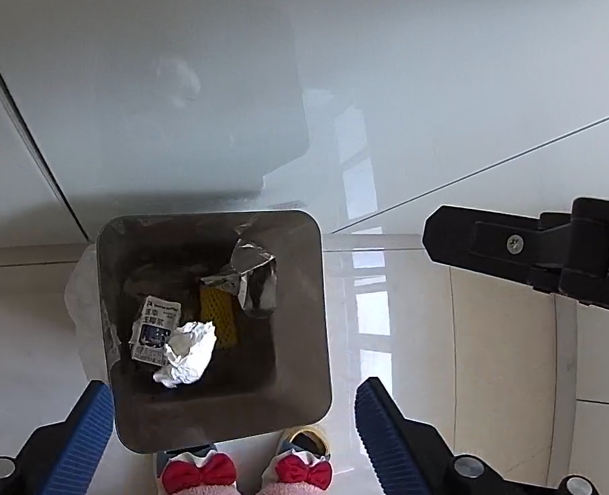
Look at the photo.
**Question:** Please determine whether the small printed packet at (x=156, y=329) is closer to the camera than the white glossy wall at (x=237, y=15).
a: Yes
b: No
**Answer:** b

**Question:** Now determine: the spot at pixel (x=405, y=96) or the square metal trash bin at (x=304, y=318), which is farther from the camera?
a: the spot at pixel (x=405, y=96)
b: the square metal trash bin at (x=304, y=318)
**Answer:** b

**Question:** How far does the small printed packet at (x=156, y=329) sit from the white glossy wall at (x=237, y=15)?
a: 61 centimetres
b: 42 centimetres
**Answer:** b

**Question:** Which lies at the greater depth: the spot at pixel (x=370, y=187) or the spot at pixel (x=19, y=28)?
a: the spot at pixel (x=370, y=187)
b: the spot at pixel (x=19, y=28)
**Answer:** a

**Question:** How far does the square metal trash bin at (x=304, y=318) sit from the spot at pixel (x=378, y=9)?
a: 30 centimetres
b: 207 centimetres
c: 109 centimetres
d: 57 centimetres
**Answer:** a

**Question:** Estimate the distance from the camera to the spot at pixel (x=460, y=471).
a: 7 centimetres
b: 16 centimetres
**Answer:** a

**Question:** How far is it from the spot at pixel (x=370, y=187) over to the spot at pixel (x=460, y=471)?
a: 14 centimetres
b: 36 centimetres
c: 57 centimetres
d: 23 centimetres
**Answer:** b

